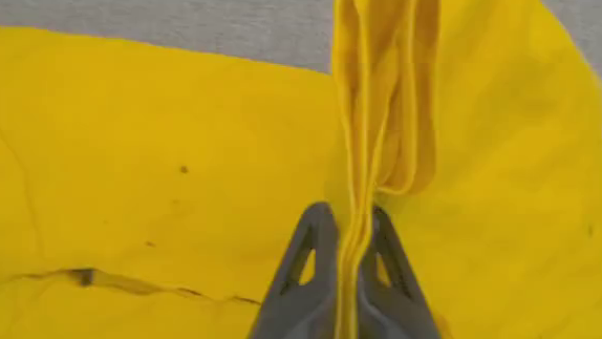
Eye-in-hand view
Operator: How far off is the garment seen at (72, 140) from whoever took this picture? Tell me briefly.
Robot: About 20.1 cm.
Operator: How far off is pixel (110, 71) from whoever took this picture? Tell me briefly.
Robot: About 20.7 cm.
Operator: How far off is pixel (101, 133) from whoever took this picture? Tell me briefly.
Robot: About 20.0 cm.
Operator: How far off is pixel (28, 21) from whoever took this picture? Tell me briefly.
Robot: About 23.0 cm.
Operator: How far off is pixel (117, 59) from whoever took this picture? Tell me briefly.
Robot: About 20.9 cm.
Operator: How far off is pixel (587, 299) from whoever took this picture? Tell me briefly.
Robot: About 15.5 cm.
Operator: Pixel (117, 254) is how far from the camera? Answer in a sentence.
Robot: It's roughly 18.9 cm from the lens.
